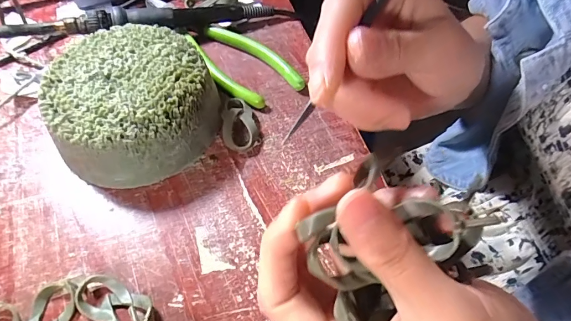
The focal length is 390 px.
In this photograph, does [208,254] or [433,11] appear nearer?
[433,11]

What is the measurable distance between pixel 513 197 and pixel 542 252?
0.049 metres

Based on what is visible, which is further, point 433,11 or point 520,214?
point 520,214

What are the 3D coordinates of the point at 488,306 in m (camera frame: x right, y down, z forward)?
(0.066, 0.047, 0.126)

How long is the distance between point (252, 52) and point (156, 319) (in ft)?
0.680

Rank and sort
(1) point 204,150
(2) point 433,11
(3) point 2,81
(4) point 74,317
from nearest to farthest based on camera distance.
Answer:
(2) point 433,11 < (4) point 74,317 < (1) point 204,150 < (3) point 2,81

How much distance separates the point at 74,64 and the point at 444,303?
0.243 m

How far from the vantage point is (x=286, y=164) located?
26.0cm

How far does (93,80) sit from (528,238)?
33.4 cm

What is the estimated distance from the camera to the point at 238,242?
230 millimetres

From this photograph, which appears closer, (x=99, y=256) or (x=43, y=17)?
(x=99, y=256)

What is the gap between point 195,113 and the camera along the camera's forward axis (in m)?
0.241

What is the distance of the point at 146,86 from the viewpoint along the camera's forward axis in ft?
0.771

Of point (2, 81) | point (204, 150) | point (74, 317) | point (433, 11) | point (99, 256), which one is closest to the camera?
point (433, 11)

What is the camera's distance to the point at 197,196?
24.5 cm

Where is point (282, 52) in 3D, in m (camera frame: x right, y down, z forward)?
(-0.003, -0.089, 0.321)

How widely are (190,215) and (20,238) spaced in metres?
0.098

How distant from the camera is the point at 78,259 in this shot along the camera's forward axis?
222 millimetres

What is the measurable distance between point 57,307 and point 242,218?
10.9cm

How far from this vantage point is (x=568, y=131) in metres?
0.212

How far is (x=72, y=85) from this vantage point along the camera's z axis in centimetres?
23.7

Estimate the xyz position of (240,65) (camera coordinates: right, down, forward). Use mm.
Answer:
(-36, -76, 311)

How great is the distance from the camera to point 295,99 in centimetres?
29.1
